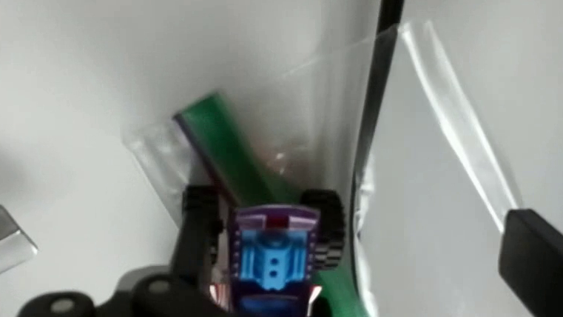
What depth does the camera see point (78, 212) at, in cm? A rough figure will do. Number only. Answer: 18
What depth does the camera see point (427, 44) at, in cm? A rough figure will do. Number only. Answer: 18
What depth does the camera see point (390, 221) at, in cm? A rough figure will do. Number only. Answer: 20
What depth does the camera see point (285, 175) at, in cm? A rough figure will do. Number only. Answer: 19
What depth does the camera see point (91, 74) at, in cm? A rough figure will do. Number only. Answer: 17
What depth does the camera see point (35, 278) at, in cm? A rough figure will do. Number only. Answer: 18
